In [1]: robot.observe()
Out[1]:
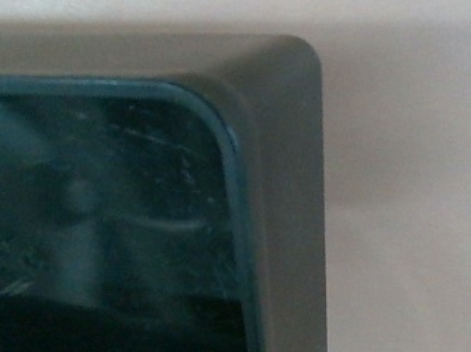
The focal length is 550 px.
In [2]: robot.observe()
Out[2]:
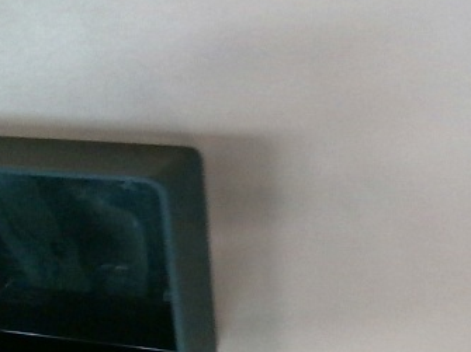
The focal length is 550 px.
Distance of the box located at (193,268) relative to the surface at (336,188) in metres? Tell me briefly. Around 0.136 meters, point to point.
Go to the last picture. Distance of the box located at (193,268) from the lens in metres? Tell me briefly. About 0.443 meters from the camera.
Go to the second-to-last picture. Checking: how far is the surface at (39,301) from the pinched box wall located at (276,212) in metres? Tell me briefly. The distance is about 0.247 meters.
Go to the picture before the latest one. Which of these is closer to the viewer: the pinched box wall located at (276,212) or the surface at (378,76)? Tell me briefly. the pinched box wall located at (276,212)
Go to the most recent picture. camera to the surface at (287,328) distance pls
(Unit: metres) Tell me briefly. 0.525 meters from the camera.
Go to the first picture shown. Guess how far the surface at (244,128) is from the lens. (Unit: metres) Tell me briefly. The surface at (244,128) sits about 0.119 meters away.
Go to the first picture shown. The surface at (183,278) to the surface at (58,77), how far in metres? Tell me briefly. The distance is about 0.174 meters.
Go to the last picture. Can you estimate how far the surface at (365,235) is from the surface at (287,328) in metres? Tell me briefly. approx 0.131 meters
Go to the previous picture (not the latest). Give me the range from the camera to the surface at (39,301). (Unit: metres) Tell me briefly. Roughly 0.342 meters from the viewpoint.
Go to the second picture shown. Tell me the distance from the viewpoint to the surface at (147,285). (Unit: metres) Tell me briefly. 0.505 meters, roughly.
